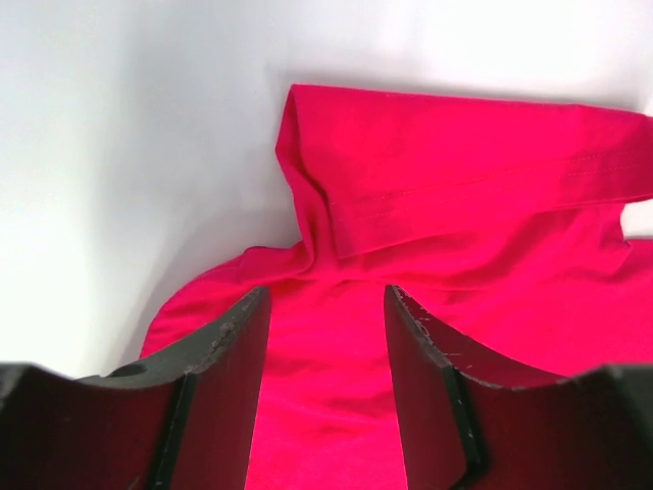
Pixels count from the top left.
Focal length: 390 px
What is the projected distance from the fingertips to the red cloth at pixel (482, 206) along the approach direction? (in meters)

0.056 m

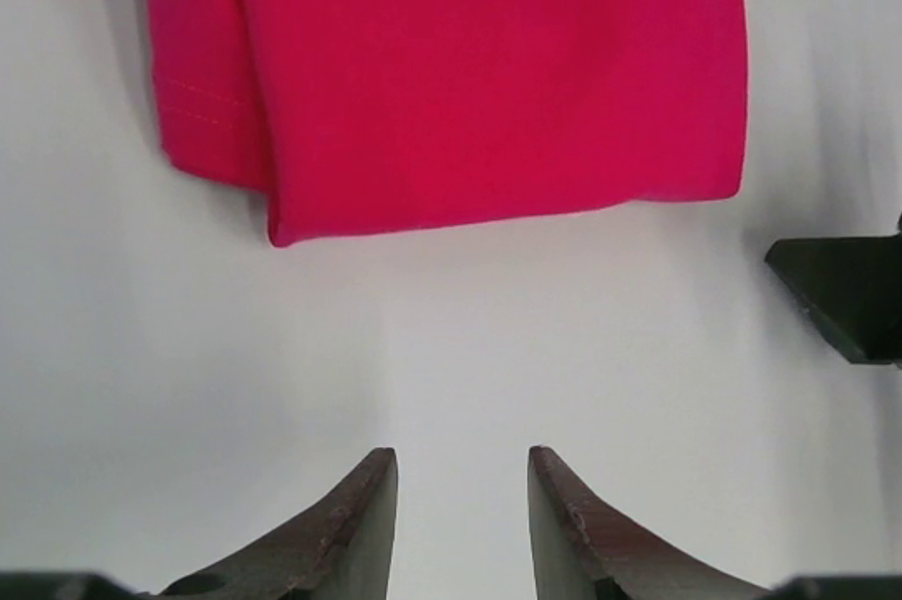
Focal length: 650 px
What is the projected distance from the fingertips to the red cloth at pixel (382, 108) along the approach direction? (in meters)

0.094 m

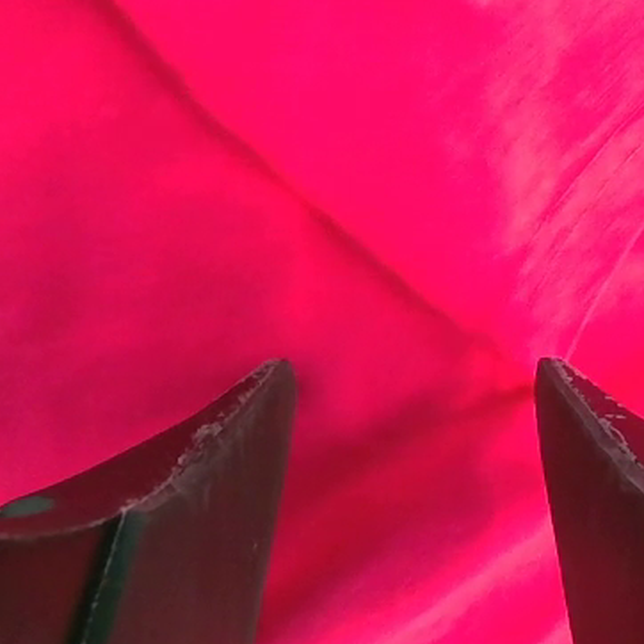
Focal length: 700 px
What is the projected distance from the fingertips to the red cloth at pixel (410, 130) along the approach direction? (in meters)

0.047 m

